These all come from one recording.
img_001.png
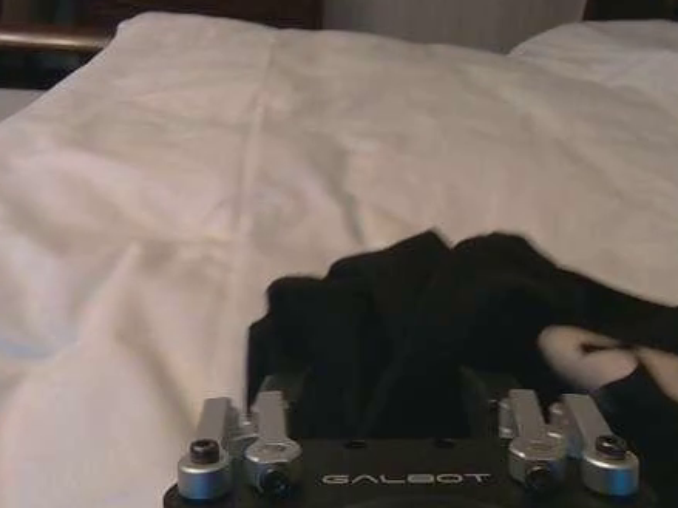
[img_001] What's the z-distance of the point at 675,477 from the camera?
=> 22.0 cm
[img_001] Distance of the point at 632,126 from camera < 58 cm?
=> no
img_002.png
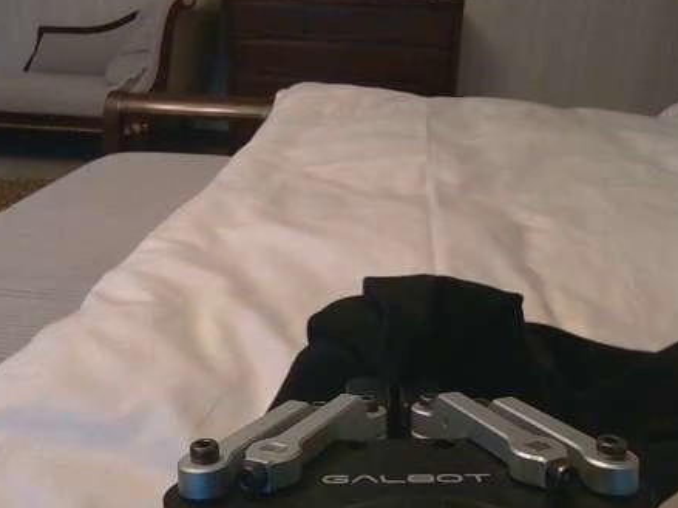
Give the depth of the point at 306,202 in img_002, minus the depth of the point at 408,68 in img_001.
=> -41.2 cm
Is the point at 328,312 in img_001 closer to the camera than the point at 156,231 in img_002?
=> yes
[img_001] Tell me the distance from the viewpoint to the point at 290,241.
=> 43.2 cm
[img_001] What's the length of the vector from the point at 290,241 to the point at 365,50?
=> 89.5 cm
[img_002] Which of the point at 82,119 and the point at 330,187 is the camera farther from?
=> the point at 82,119
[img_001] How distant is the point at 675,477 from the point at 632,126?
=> 71.1 cm
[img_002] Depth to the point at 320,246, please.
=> 55.4 cm
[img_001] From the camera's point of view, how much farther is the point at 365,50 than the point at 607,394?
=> 99.4 cm
